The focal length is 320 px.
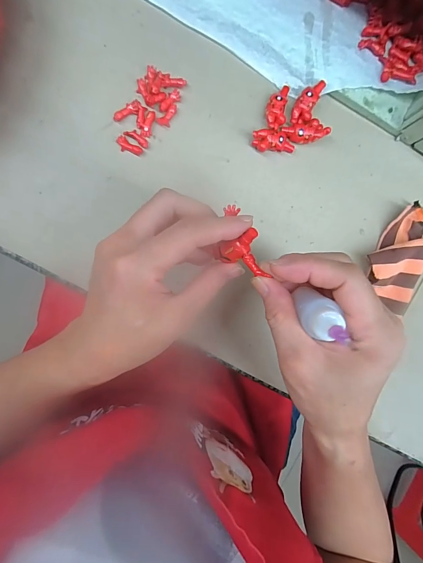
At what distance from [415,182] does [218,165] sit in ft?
0.651

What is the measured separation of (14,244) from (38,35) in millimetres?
178

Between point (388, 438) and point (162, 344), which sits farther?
point (388, 438)

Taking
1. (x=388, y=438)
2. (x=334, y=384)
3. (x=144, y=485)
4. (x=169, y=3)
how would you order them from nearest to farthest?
(x=334, y=384), (x=144, y=485), (x=169, y=3), (x=388, y=438)

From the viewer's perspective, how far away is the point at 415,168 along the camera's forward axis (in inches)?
12.38

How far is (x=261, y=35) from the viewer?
0.276m

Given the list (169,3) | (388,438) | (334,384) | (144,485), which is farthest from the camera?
(388,438)

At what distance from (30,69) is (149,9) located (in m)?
0.116

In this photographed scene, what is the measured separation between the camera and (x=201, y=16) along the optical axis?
0.908 feet

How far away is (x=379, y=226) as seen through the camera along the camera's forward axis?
311 millimetres

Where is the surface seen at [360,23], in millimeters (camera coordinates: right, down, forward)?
(131, -227, 278)

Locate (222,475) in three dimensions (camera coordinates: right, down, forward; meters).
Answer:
(0.008, 0.142, 0.231)

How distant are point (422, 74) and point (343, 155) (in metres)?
0.091

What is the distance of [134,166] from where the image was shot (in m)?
0.288

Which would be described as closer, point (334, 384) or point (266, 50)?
point (334, 384)

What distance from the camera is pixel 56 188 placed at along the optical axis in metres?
0.283

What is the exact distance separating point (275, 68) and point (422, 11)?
0.409ft

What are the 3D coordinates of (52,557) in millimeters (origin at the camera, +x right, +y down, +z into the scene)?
(-75, 131, 150)

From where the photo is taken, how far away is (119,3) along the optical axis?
0.273 metres

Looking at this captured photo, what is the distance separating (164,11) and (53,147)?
15.4 centimetres

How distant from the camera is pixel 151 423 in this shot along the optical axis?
0.786 feet

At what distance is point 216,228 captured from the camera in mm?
181

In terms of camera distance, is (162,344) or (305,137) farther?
(305,137)
